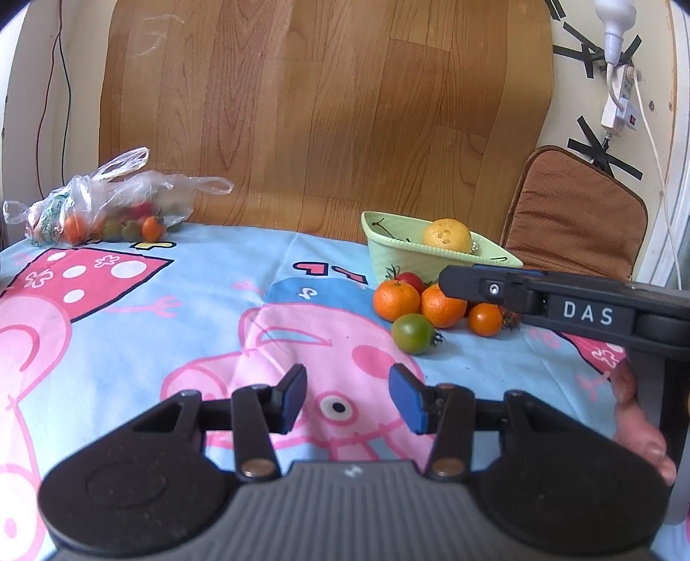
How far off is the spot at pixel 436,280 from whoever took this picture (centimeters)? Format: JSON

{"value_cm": 30}

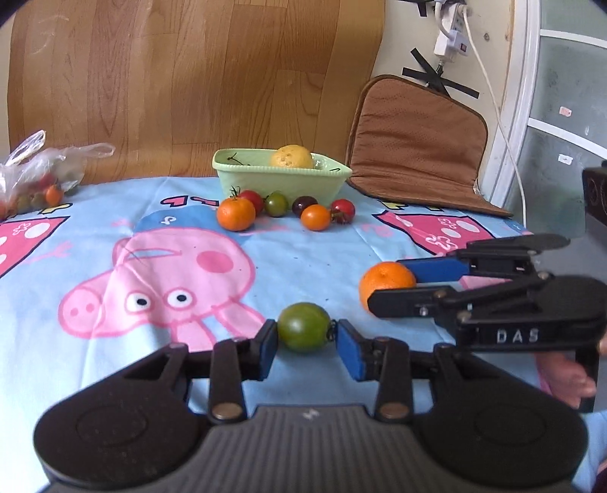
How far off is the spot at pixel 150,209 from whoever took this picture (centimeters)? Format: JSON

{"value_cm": 29}

